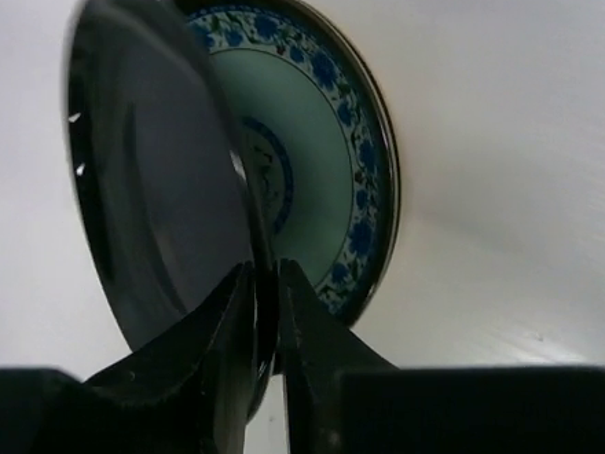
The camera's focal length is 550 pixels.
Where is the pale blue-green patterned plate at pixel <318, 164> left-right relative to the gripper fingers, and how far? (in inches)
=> right by 0.7 in
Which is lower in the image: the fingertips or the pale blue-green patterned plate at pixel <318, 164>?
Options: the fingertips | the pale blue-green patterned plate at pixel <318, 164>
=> the fingertips
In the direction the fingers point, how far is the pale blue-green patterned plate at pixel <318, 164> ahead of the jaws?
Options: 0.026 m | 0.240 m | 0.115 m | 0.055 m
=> 0.055 m
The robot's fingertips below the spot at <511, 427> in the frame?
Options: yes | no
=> no
